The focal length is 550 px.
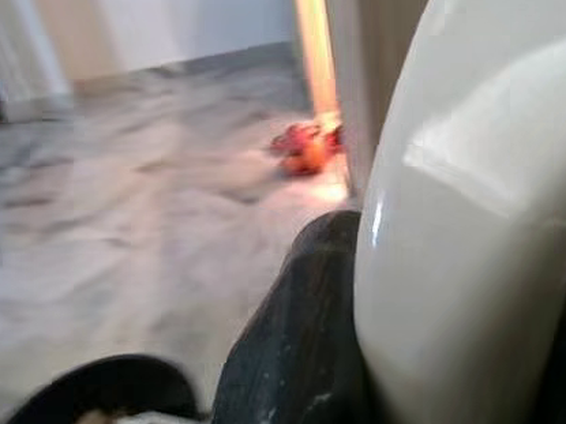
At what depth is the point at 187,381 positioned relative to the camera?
0.777 metres

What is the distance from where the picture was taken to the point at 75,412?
84.0cm

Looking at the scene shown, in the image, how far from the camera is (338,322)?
2.32 inches

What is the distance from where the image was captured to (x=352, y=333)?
0.059 metres

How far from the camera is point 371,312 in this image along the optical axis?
5.8 cm

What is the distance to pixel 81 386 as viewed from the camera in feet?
2.739

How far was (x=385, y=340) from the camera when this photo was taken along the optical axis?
0.057 meters

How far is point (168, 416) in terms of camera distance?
0.837 metres

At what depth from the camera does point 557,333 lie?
0.057 meters
